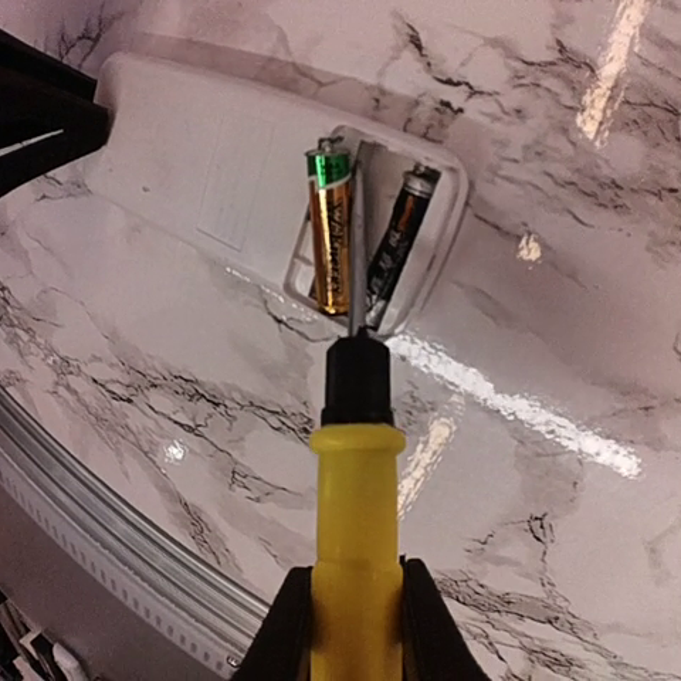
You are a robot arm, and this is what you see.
Query: In this picture, how far from the camera is the coppery-gold battery located at 328,162? Answer in a sentence.
Result: In this image, the depth of the coppery-gold battery located at 328,162 is roughly 11.1 cm.
Query: Give me the depth of the dark battery located at 413,202. Answer in a sentence.
Result: In camera coordinates, the dark battery located at 413,202 has a depth of 11.5 cm.
